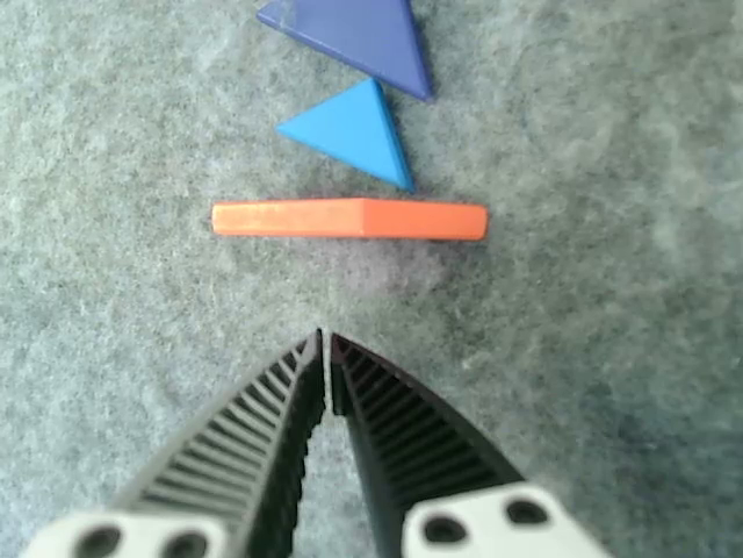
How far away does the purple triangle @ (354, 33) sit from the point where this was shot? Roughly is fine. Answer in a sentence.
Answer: The purple triangle @ (354, 33) appears at a camera distance of 0.17 metres.
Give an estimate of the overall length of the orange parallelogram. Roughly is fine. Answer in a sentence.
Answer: The true length of the orange parallelogram, not its pixel size, is 0.08 metres.
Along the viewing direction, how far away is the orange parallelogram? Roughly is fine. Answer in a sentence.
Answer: The depth of the orange parallelogram is 0.14 metres.
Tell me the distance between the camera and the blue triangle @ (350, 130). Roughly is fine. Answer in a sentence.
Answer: In this image, the depth of the blue triangle @ (350, 130) is roughly 0.17 metres.
